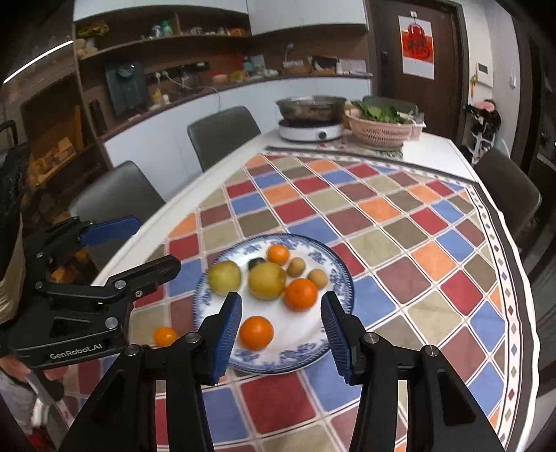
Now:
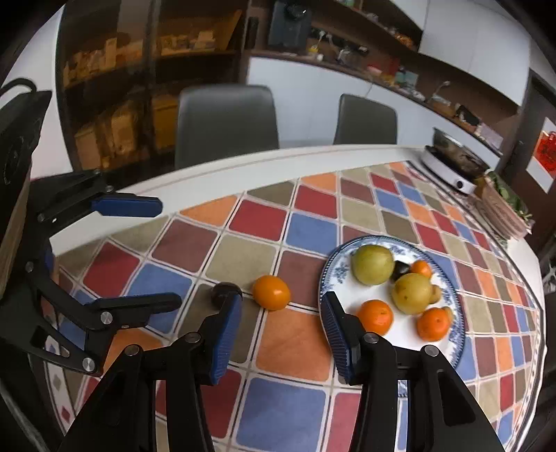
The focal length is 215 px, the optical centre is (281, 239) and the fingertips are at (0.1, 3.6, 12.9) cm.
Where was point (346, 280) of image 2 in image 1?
[212, 300]
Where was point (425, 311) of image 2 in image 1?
[286, 288]
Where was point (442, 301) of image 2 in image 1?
[309, 266]
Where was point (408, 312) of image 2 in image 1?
[271, 297]
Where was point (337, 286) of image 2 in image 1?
[207, 309]
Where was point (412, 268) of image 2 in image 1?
[266, 258]
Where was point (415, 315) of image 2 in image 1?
[280, 296]
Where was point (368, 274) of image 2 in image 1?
[221, 288]
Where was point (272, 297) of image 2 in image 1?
[164, 341]
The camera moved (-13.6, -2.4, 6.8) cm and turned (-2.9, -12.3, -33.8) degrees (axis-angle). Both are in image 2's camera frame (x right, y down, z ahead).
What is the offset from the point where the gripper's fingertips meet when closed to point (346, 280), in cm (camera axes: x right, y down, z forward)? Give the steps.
In image 1: (212, 300)
Lens distortion: too large to triangulate
Estimated depth ≈ 23.1 cm
Right of the camera ≈ 7.4 cm
Down from the camera ≈ 4.5 cm
Offset = (right, down, depth) − fingertips = (7.4, 4.5, 23.1) − (0.1, 3.6, 12.9) = (7.3, 0.9, 10.2) cm
Between the fingers? no
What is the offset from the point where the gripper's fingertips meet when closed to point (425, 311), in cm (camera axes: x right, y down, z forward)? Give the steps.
In image 1: (286, 288)
Lens distortion: too large to triangulate
Estimated depth ≈ 19.5 cm
Right of the camera ≈ 16.6 cm
Down from the camera ≈ 8.2 cm
Offset = (right, down, depth) − fingertips = (16.6, 8.2, 19.5) − (0.1, 3.6, 12.9) = (16.5, 4.6, 6.6) cm
Between the fingers? no
